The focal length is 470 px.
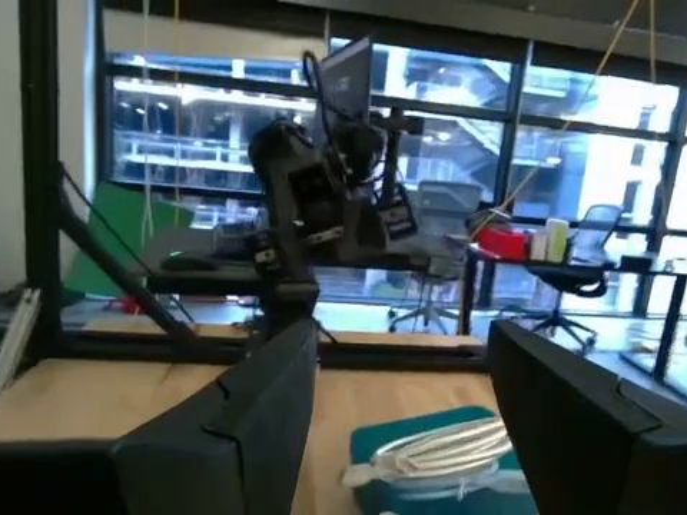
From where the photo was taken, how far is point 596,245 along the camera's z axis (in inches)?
120.25

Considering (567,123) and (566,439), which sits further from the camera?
(567,123)

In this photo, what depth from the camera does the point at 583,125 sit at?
3667mm

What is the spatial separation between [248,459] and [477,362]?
2.582ft

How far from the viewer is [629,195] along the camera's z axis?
12.372ft

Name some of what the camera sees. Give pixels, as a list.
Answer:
- coiled white cable (442,444)

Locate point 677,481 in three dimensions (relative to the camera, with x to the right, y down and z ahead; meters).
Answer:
(0.037, 0.025, 0.049)

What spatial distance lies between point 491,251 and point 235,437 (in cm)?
243.2

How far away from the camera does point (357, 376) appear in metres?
0.74

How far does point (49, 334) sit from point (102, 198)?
2.74 meters

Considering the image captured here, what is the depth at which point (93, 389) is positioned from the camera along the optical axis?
2.086ft

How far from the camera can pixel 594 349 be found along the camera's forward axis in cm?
322.9

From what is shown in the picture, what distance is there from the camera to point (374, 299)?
11.541 ft

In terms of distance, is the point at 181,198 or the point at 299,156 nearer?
the point at 299,156

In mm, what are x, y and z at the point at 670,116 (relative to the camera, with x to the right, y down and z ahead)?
(2702, -1165, 3677)

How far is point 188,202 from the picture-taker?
345.9cm

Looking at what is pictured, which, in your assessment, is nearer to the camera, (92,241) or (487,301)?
(92,241)

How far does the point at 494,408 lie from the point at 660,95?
4115 mm
